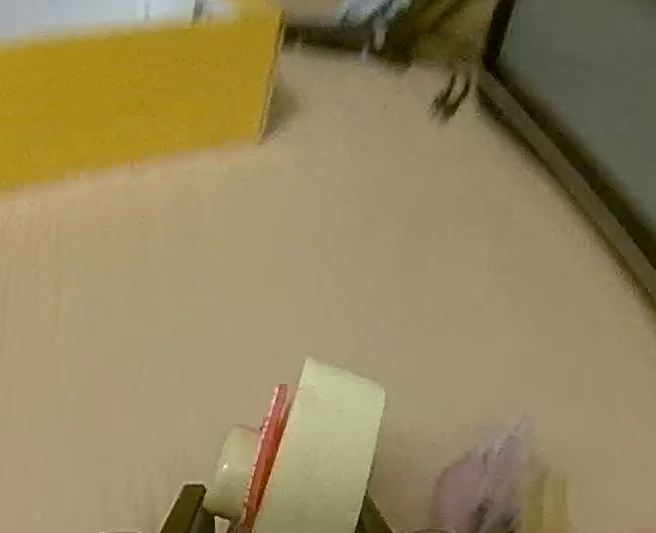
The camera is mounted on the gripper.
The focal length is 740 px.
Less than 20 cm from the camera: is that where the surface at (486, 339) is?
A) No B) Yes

A) No

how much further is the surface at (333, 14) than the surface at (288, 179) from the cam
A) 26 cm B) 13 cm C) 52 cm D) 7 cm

B) 13 cm

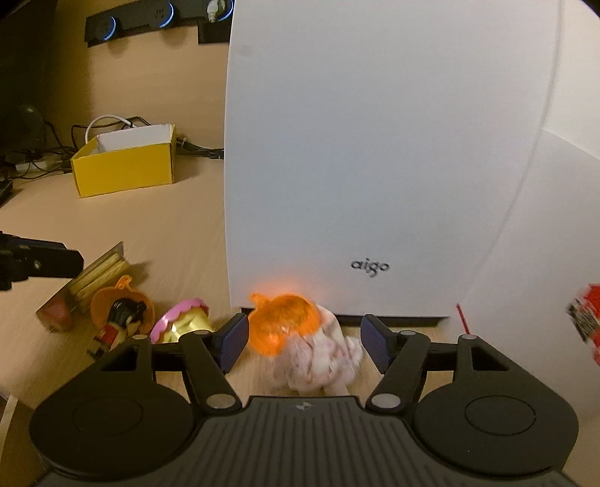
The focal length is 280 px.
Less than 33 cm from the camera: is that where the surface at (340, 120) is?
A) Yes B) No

A) Yes

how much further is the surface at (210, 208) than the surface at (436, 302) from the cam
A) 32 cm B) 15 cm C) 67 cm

B) 15 cm

